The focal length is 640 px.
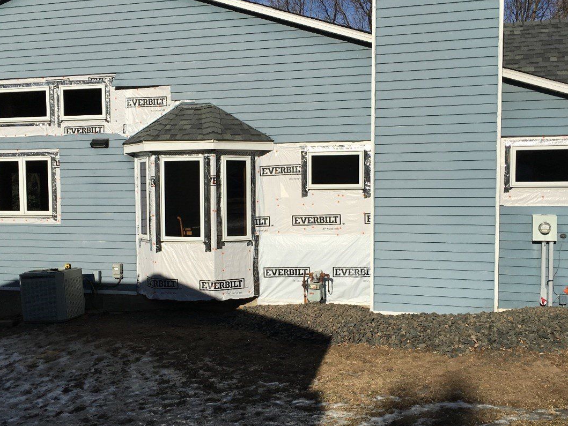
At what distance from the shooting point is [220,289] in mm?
11081

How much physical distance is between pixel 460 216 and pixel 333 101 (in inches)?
116

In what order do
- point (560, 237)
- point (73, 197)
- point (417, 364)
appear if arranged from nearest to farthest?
point (417, 364) → point (560, 237) → point (73, 197)

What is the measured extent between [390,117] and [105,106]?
5371 mm

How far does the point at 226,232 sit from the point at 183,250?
2.68 ft

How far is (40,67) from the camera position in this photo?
1236 centimetres

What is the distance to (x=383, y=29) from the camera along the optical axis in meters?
10.3

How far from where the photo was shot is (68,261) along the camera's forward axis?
40.6 ft

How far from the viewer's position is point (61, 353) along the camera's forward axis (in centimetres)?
939

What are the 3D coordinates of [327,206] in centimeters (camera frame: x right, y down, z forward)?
(76, -12, 1134)

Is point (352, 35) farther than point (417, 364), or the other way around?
point (352, 35)

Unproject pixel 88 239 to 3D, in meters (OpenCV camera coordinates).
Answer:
(-3.75, 0.51, 12.22)

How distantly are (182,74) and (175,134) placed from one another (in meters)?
1.43

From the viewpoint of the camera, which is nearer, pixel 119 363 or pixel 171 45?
pixel 119 363

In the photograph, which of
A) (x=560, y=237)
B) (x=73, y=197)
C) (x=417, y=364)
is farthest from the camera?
(x=73, y=197)

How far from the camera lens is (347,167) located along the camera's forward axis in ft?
37.1

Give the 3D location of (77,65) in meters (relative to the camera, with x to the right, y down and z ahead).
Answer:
(-3.94, -2.81, 12.20)

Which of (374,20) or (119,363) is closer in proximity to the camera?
(119,363)

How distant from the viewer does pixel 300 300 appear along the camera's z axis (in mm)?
11448

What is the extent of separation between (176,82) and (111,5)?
6.37ft

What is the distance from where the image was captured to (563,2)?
100 feet

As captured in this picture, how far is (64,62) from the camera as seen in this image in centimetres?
1225

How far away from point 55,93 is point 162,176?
2.99 metres
